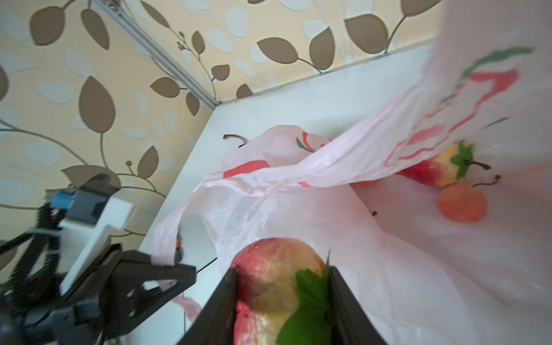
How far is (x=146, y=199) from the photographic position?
2.255ft

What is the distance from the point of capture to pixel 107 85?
597mm

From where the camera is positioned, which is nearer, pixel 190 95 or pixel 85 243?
pixel 85 243

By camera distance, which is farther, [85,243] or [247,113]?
[247,113]

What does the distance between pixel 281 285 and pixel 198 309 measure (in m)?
0.22

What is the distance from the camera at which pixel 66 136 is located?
53.5 centimetres

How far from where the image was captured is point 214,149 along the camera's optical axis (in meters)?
0.64

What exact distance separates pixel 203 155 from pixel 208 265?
0.36 m

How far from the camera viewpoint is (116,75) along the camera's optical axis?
0.61 metres

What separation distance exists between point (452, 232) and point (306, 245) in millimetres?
219

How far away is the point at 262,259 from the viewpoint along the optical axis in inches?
3.45

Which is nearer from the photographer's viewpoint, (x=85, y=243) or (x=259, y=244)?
(x=259, y=244)

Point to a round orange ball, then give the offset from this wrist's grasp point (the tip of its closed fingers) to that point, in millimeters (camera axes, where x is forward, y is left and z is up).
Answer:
[462,203], offset (123, -203, 12)

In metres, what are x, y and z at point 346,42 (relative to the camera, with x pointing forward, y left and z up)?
(0.441, -0.145, 0.266)

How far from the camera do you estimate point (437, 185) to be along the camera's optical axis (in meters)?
0.24

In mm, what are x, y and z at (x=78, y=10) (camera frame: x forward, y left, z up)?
(543, 575, 413)

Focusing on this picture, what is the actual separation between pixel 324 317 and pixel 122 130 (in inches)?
31.02

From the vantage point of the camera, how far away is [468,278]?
0.635 ft
